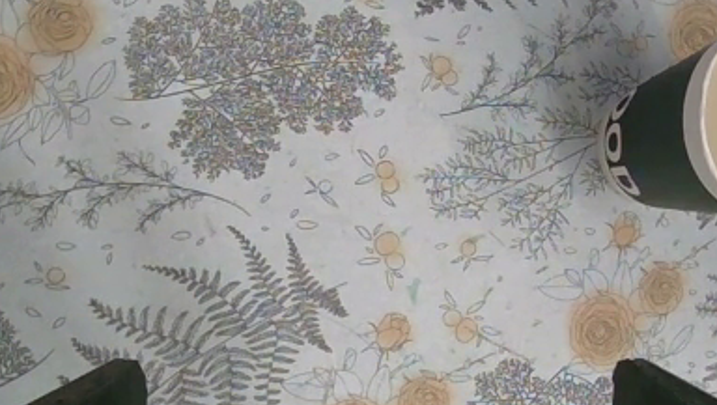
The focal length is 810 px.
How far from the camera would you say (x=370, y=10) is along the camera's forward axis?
1.342 ft

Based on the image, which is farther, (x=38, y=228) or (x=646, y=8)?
(x=646, y=8)

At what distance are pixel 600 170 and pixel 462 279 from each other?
97 mm

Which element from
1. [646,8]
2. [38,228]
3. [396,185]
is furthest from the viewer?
[646,8]

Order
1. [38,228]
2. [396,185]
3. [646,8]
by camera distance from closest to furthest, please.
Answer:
[38,228], [396,185], [646,8]

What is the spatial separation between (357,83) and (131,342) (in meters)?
0.166

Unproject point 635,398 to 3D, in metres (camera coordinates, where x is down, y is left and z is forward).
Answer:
(0.033, -0.047, 0.132)

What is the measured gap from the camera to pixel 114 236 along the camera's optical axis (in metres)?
0.377

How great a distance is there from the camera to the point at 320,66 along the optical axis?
1.319ft

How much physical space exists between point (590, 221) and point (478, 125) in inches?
3.16

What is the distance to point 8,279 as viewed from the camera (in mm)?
367

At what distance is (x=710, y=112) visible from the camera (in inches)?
15.16

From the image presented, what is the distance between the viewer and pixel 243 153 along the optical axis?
0.392 metres

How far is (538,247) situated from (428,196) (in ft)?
0.216

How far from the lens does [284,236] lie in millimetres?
393

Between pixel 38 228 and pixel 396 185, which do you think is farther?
pixel 396 185

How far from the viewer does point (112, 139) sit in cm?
38.0

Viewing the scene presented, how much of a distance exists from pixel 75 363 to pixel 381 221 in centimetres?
15.9

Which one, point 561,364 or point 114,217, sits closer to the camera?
point 114,217

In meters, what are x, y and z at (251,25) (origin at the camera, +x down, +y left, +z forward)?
(-0.085, 0.051, 0.397)

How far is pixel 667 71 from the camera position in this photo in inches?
14.72

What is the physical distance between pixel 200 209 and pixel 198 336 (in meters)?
0.060

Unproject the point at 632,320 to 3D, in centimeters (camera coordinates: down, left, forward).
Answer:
(6.4, -15.0, 42.9)
